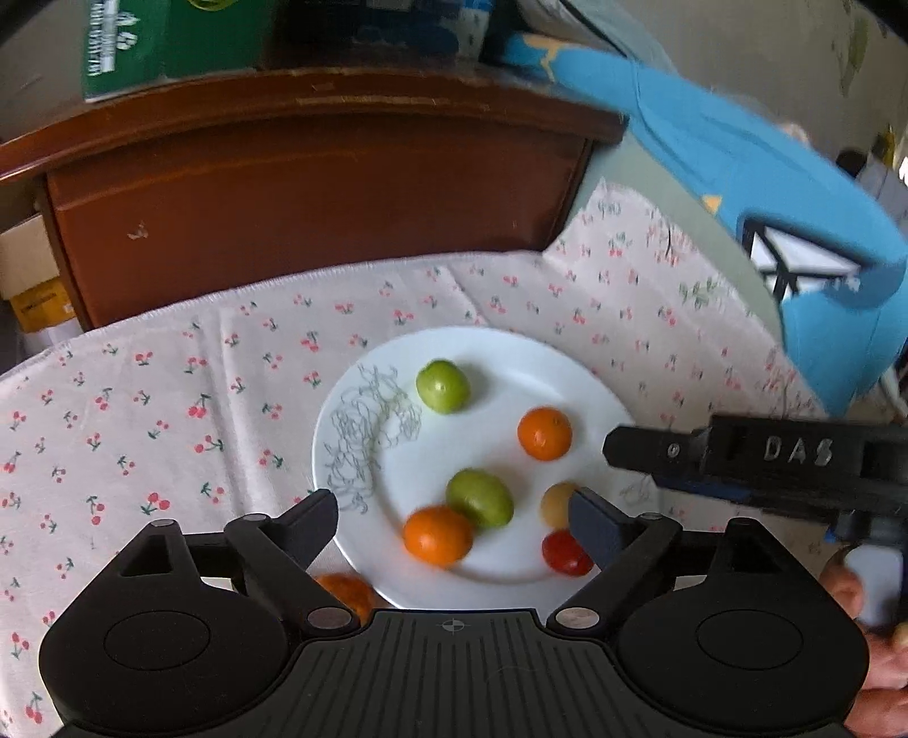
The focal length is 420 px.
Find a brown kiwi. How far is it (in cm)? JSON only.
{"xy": [558, 503], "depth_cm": 20.8}
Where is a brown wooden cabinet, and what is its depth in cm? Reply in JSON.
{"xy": [318, 188], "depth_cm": 26.4}
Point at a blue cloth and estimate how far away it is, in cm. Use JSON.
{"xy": [766, 216], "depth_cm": 23.1}
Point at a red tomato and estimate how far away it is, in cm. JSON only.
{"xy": [565, 554], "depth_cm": 19.8}
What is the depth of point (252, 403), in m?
0.237
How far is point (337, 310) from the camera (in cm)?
30.2
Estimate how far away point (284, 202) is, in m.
0.259
